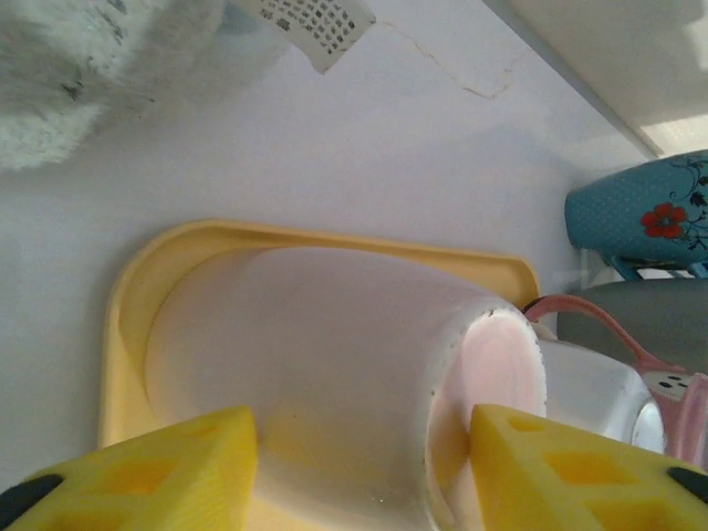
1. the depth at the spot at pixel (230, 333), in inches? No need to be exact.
Approx. 4 inches.
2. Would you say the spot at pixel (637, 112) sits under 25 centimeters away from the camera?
No.
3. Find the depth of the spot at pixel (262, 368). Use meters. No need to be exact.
Approx. 0.10 meters.
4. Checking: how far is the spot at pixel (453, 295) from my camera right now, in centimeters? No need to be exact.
Approx. 9 centimeters.
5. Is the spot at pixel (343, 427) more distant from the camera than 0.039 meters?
Yes.
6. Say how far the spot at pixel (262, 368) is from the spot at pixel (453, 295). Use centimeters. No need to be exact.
Approx. 5 centimeters.
